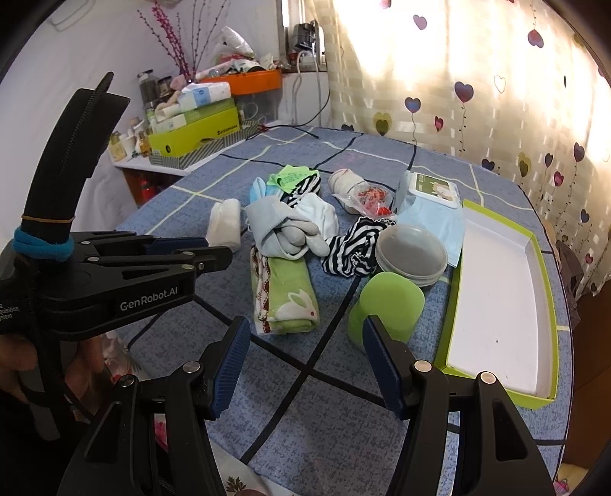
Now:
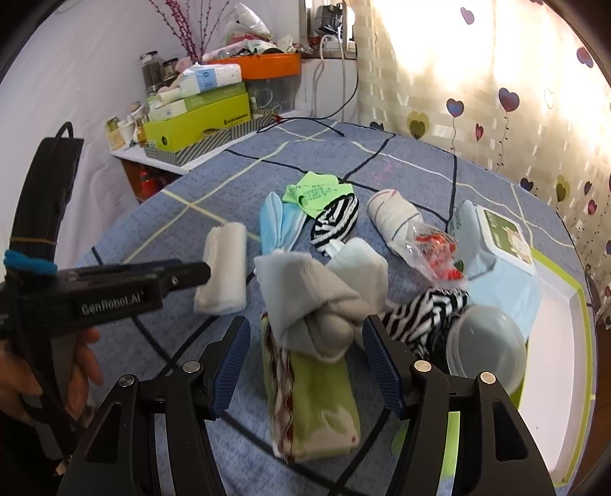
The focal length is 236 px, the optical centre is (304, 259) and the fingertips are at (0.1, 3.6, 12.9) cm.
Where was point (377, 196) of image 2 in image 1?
[334, 174]
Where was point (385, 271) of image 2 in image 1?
[332, 212]
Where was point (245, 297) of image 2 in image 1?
[240, 241]
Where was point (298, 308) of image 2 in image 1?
[270, 224]
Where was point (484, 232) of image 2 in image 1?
[410, 184]
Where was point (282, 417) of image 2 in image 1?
[261, 295]
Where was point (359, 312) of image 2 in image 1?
[311, 228]
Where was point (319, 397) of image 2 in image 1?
[287, 285]
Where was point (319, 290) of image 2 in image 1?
[283, 212]
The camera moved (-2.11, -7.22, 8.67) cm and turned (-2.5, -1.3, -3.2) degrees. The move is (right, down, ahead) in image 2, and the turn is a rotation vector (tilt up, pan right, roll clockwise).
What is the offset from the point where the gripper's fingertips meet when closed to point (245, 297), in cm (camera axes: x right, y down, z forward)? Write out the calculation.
In image 1: (240, 241)
Lens distortion: small
Without the rotation = (240, 241) rotated by (2.5, 1.3, 3.2) degrees = (247, 227)
Disparity in y = 227 - 297 = -70 px
Pixels from centre = 227 - 259 = -32 px
Depth = (focal length * move down - pixels from centre * move ahead) / disparity = (236 * (-7.22) - (-32) * 8.67) / (-70) = (-1703.92 - (-277.44)) / (-70) = -1426.48 / (-70) = 20.4 cm
Right of the camera = (x - centre x) * depth / focal length = (245 - 304) * 20.4 / 236 = -5.1 cm
Down from the camera = (y - centre y) * depth / focal length = (297 - 259) * 20.4 / 236 = 3.3 cm
Offset = (right, down, depth) - fingertips = (-5.1, 3.3, 20.4) - (0.1, 3.6, 12.9) = (-5.2, -0.3, 7.5) cm
Between the fingers? no
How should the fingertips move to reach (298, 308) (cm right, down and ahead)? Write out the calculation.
In image 1: (270, 224)
Lens distortion: small
Without the rotation = (270, 224) rotated by (2.5, 1.3, 3.2) degrees = (278, 212)
Disparity in y = 212 - 308 = -96 px
Pixels from centre = 212 - 259 = -47 px
Depth = (focal length * move down - pixels from centre * move ahead) / disparity = (236 * (-7.22) - (-47) * 8.67) / (-96) = (-1703.92 - (-407.49)) / (-96) = -1296.43 / (-96) = 13.5 cm
Right of the camera = (x - centre x) * depth / focal length = (298 - 304) * 13.5 / 236 = -0.3 cm
Down from the camera = (y - centre y) * depth / focal length = (308 - 259) * 13.5 / 236 = 2.8 cm
Offset = (right, down, depth) - fingertips = (-0.3, 2.8, 13.5) - (0.1, 3.6, 12.9) = (-0.4, -0.8, 0.6) cm
Between the fingers? maybe
